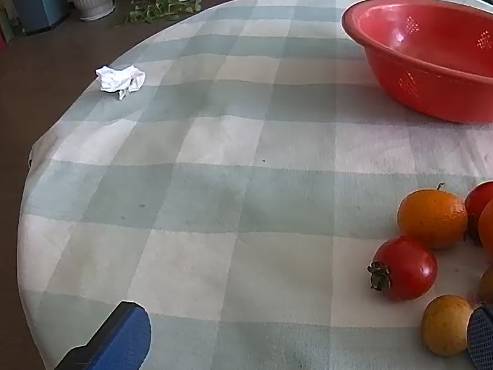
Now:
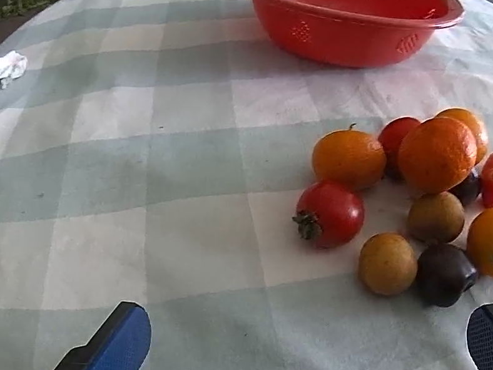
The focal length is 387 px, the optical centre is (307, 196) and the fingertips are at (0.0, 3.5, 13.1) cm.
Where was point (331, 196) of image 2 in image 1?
[406, 253]
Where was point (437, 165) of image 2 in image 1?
out of view
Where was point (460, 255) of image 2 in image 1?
out of view
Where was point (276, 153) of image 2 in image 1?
[367, 201]
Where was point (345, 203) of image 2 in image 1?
[419, 261]
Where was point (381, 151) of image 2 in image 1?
[463, 214]
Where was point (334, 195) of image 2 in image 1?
[409, 252]
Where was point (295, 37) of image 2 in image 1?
[402, 88]
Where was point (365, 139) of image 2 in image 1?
[450, 200]
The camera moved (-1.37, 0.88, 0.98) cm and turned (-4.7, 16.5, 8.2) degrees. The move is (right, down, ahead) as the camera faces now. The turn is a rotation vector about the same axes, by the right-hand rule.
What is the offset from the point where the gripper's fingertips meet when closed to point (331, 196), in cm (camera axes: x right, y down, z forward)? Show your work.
Same point in image 1: (406, 253)
Lens distortion: too large to triangulate
Depth by eye ≈ 17.5 cm
Right of the camera = (x - centre x) × depth / focal length = (331 - 307) × 17.5 / 387 = 1.1 cm
Down from the camera = (y - centre y) × depth / focal length = (196 - 196) × 17.5 / 387 = 0.0 cm
From the fingertips = (right, down, depth) - fingertips = (1.1, 0.0, 17.5) - (0.0, 3.5, 13.1) = (1.1, -3.5, 4.4) cm
Would the fingertips close on that exact spot? no
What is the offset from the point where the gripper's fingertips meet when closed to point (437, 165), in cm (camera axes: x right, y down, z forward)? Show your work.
Same point in image 1: out of view, so can't triangulate
Depth by eye ≈ 17.0 cm
Right of the camera ≈ 6.0 cm
Down from the camera ≈ -1.4 cm
From the fingertips = (right, down, depth) - fingertips = (6.0, -1.4, 17.0) - (0.0, 3.5, 13.1) = (6.0, -4.9, 3.9) cm
Would the fingertips close on that exact spot? no
